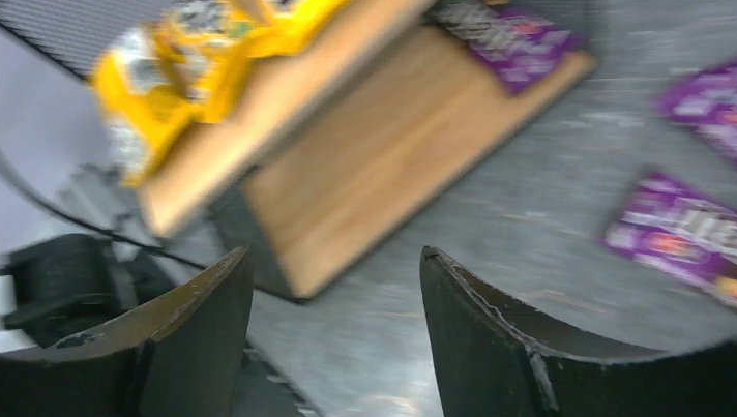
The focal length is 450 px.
Which is farther from the spot the photo was taken from, the purple packet @ <509, 34> or pixel <170, 62>? Reply in plain English.
=> The purple packet @ <509, 34> lies farther out.
Please verify whether the lens is less than 20 inches from pixel <433, 230>. True or false?
=> True
Which is nearer to us in this shot, pixel <376, 340> or pixel <696, 384>? Reply in plain English.
=> That would be pixel <696, 384>.
For this image, is pixel <450, 185> less than 7 inches away from the camera? True or false?
=> False
If I'm looking through this camera, how far away is pixel <347, 403>, in inches? Round it. Reply in plain English.
=> It's roughly 13 inches from the lens.
Compute the depth of pixel <154, 245> in camera coordinates. Give it in inches. Round it. Reply in plain English.
=> Estimated at 19 inches.
